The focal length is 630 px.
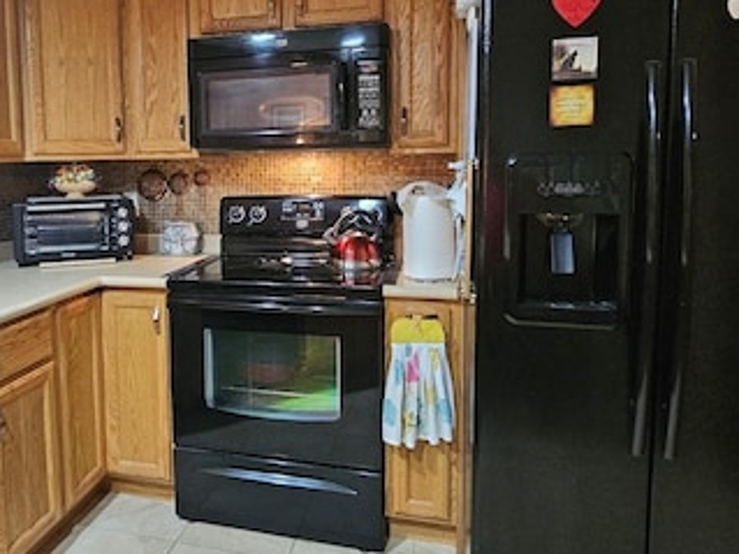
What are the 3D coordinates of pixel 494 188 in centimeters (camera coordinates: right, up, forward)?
(29, 22, 162)

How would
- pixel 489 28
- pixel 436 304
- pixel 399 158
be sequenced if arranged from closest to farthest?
pixel 489 28 → pixel 436 304 → pixel 399 158

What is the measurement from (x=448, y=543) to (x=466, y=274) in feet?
3.19

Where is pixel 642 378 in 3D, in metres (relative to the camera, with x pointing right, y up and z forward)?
(0.61, -0.23, 1.63)

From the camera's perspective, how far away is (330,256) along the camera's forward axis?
2552mm

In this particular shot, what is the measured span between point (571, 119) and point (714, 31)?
33 cm

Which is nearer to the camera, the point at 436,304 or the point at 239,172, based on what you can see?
the point at 436,304

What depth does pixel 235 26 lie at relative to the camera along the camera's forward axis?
2.40 meters

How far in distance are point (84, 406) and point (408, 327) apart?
1.20 m

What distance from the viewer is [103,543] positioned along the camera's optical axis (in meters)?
2.14

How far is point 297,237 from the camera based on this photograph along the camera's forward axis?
8.70 feet

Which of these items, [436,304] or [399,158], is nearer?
[436,304]

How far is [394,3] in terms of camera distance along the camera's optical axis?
233cm

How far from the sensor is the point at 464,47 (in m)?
2.28

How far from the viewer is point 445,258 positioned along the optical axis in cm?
225

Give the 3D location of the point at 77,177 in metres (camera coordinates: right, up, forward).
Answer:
(-1.27, 0.43, 2.52)

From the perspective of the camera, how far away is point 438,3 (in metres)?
2.31

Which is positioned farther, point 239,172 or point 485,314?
point 239,172

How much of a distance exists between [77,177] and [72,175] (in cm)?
2

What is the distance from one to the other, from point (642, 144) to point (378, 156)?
1.26 meters

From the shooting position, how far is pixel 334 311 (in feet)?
6.90

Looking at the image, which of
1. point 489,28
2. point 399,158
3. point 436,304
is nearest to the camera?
point 489,28

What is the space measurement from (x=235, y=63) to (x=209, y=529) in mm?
1741
